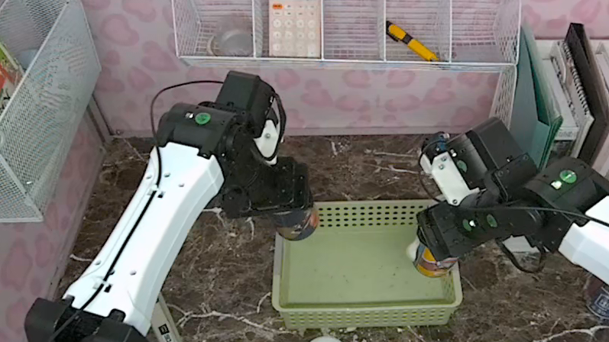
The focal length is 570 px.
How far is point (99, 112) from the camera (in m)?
1.208
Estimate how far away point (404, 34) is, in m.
0.995
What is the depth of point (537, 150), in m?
0.854
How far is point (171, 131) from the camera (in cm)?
57.1
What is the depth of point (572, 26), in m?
0.961
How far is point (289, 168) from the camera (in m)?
0.738
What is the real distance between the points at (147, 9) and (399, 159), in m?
0.564
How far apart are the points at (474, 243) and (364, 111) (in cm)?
59.4
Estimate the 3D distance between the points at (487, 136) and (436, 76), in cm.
61.1
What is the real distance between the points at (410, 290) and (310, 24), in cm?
48.7
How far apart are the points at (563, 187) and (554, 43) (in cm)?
54.3
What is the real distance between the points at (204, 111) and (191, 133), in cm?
3.0
